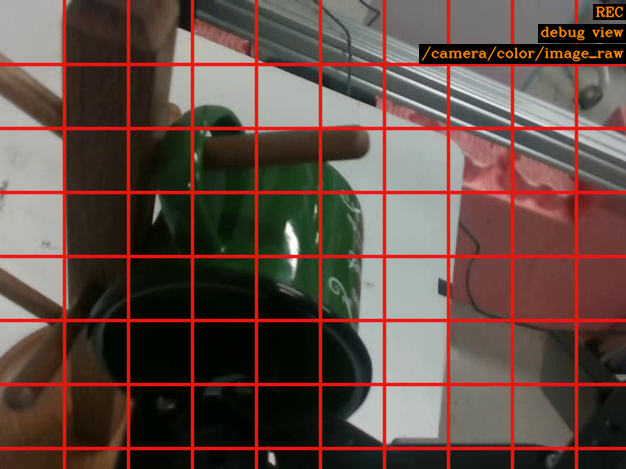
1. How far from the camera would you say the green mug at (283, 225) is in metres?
0.176 m
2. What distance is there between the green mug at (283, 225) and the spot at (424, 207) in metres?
0.425 m
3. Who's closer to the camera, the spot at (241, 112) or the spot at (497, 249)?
The spot at (241, 112)
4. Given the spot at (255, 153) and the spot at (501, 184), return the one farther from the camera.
The spot at (501, 184)
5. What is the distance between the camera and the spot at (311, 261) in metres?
0.174 m
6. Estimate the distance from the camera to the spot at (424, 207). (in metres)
0.583 m
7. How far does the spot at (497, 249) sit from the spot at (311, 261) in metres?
0.972 m
